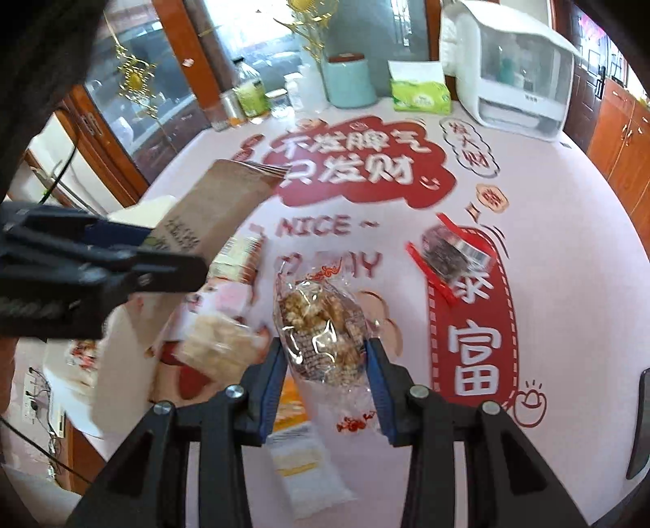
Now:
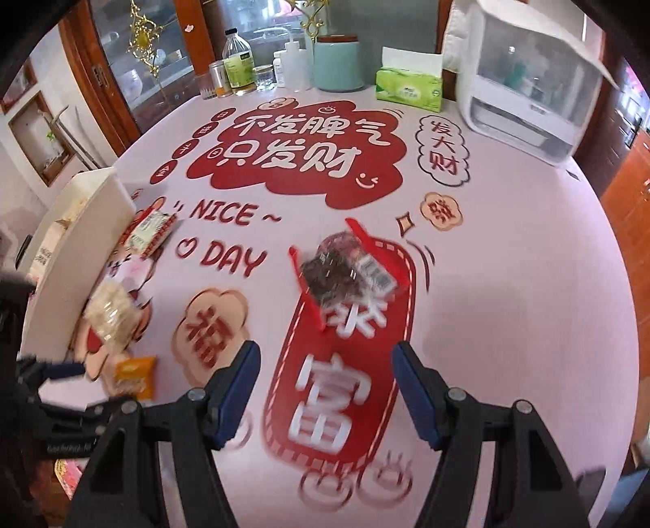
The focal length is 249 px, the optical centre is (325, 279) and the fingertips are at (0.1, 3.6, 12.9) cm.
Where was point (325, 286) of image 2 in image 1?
[454, 267]
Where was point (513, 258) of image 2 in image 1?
[550, 223]
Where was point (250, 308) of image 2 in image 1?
[387, 302]
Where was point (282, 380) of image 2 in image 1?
[439, 352]
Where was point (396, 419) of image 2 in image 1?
[523, 354]
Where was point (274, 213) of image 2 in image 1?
[368, 220]
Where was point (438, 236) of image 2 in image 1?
[498, 217]
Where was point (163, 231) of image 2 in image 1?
[256, 253]
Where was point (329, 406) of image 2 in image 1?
[478, 360]
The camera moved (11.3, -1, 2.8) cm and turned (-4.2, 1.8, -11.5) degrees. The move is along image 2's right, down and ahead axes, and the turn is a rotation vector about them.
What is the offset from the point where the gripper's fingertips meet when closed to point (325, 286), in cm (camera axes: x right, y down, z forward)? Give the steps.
In image 1: (454, 267)
Lens distortion: too large to triangulate
Estimated depth ≈ 20.6 cm
Right of the camera = (x − centre x) × depth / focal length = (325 − 325) × 20.6 / 249 = 0.0 cm
Down from the camera = (y − centre y) × depth / focal length = (286 − 279) × 20.6 / 249 = 0.6 cm
From the fingertips = (right, down, depth) − fingertips = (0.0, 0.6, 20.6) − (0.1, 3.6, 12.9) = (-0.1, -3.0, 7.7) cm
Between the fingers? no
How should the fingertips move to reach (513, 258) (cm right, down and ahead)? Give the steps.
In image 1: (550, 223)
Lens distortion: too large to triangulate
Estimated depth ≈ 21.0 cm
Right of the camera ≈ 20.0 cm
Down from the camera ≈ -2.3 cm
From the fingertips = (right, down, depth) − fingertips = (20.0, -2.3, 21.0) − (0.1, 3.6, 12.9) = (19.9, -5.9, 8.1) cm
Between the fingers? no
